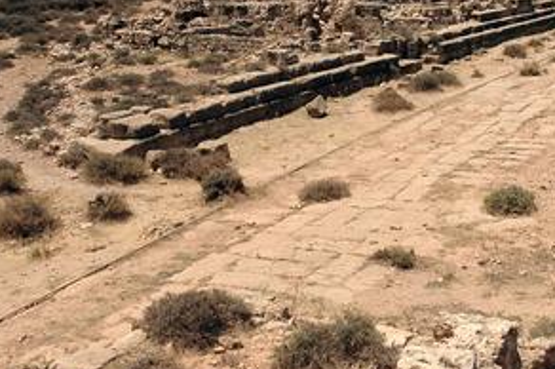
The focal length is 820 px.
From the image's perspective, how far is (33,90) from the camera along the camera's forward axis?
21.0m

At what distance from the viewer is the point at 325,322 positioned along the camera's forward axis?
24.9 ft

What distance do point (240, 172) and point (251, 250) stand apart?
3.84m

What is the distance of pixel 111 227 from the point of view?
36.1 feet

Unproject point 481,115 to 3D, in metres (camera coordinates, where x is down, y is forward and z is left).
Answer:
(-1.51, 17.61, -4.46)

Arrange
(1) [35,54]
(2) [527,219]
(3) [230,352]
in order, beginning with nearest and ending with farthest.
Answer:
1. (3) [230,352]
2. (2) [527,219]
3. (1) [35,54]

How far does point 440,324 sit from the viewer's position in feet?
22.0

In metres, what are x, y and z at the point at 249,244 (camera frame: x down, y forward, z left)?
(0.72, 10.11, 0.32)

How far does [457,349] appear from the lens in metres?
5.43

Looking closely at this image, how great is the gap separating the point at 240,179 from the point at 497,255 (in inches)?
170

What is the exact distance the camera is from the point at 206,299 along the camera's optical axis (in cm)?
777

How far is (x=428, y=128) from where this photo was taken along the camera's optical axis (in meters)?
16.5

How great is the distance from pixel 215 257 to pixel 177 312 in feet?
7.06

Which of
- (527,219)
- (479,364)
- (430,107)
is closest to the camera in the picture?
(479,364)

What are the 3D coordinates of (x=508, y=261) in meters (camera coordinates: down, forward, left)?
(0.87, 9.15, -2.60)

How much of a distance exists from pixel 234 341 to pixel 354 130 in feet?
31.5

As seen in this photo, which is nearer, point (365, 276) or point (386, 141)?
point (365, 276)

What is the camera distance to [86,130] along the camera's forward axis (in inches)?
631

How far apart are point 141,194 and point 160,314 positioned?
4958mm

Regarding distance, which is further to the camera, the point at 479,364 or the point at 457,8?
the point at 457,8

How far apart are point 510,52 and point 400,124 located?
450 inches

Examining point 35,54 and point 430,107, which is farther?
point 35,54

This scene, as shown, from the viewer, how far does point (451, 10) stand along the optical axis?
34294mm
